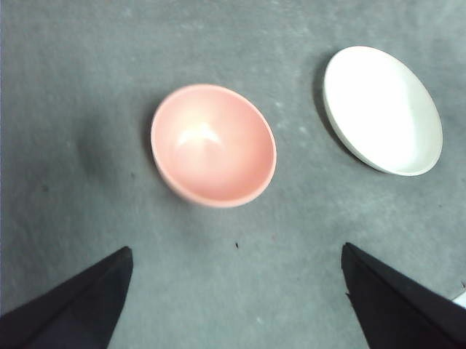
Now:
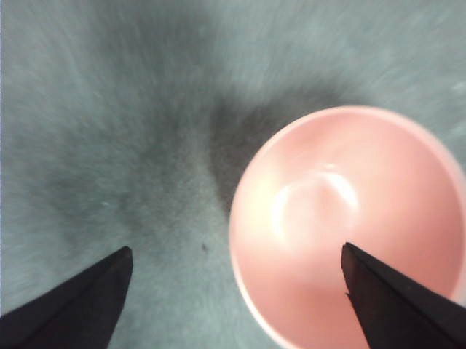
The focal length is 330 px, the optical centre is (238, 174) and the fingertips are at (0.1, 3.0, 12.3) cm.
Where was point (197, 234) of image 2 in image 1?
[128, 167]
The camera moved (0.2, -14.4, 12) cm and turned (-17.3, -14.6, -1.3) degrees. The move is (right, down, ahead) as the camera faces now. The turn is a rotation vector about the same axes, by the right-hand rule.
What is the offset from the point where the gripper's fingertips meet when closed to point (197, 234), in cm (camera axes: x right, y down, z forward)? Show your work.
In image 1: (128, 167)
Lens distortion: small
Without the rotation = (128, 167) rotated by (17.3, 14.6, 1.3) degrees = (214, 64)
Parallax in y = 64 - 234 = -170 px
Pixels from centre = 64 - 174 = -110 px
Depth = (focal length * move down - pixels from centre * move ahead) / parallax = (330 * (-14.4) - (-110) * 12) / (-170) = (-4752 - (-1320)) / (-170) = -3432 / (-170) = 20.2 cm
Right of the camera = (x - centre x) * depth / focal length = (197 - 238) * 20.2 / 330 = -2.5 cm
Down from the camera = (y - centre y) * depth / focal length = (234 - 174) * 20.2 / 330 = 3.7 cm
From the fingertips = (right, down, depth) - fingertips = (-2.5, 3.7, 20.2) - (0.1, 3.0, 12.3) = (-2.6, 0.7, 7.9) cm
Between the fingers? no
